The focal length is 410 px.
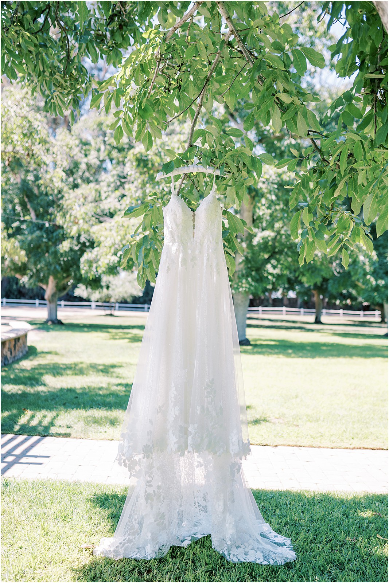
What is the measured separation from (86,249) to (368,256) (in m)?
11.1

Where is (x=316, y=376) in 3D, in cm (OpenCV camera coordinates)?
(258, 180, 866)

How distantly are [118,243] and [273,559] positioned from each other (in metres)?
10.0

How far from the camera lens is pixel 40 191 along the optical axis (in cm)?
1631

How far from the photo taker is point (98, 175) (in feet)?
55.3

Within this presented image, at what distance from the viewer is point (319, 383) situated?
804 centimetres

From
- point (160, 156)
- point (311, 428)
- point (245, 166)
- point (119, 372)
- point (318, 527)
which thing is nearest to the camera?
point (245, 166)

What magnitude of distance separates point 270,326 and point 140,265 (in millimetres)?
20172

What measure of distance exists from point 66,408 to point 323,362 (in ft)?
23.2

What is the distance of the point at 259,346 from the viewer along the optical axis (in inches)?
522

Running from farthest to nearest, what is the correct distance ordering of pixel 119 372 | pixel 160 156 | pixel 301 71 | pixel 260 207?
1. pixel 260 207
2. pixel 160 156
3. pixel 119 372
4. pixel 301 71

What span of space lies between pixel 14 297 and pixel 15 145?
27.2m

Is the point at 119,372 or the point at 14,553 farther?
the point at 119,372

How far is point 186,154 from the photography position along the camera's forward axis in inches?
97.7

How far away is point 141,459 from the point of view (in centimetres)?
233

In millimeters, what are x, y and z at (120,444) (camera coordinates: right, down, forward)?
(-433, 891, 2396)

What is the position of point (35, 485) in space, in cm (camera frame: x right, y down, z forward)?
(-131, 160, 339)

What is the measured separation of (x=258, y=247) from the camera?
13695 mm

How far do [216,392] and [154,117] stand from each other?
1718 millimetres

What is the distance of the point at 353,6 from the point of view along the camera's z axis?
193 centimetres

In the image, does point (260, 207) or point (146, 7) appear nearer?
point (146, 7)

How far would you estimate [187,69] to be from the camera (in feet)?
9.14

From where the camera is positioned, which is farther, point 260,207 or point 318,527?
point 260,207
